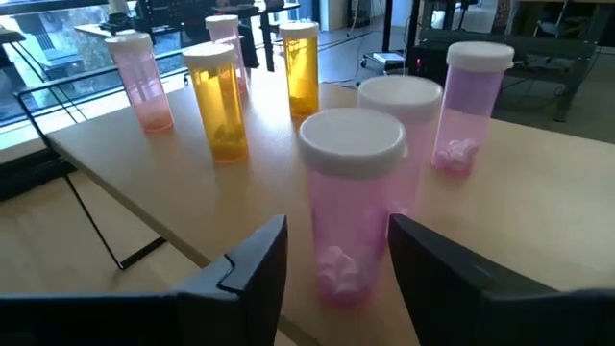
(1) Is the pink bottle at pixel (351,202) less than 6 centimetres from the gripper's fingertips?
Solution: Yes
